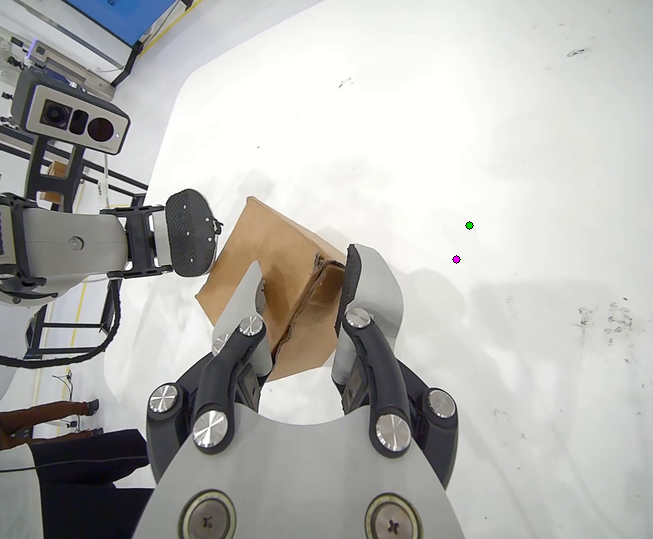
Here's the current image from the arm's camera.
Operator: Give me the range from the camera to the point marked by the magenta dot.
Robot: 15.1 centimetres
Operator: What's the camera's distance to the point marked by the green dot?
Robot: 15.1 centimetres
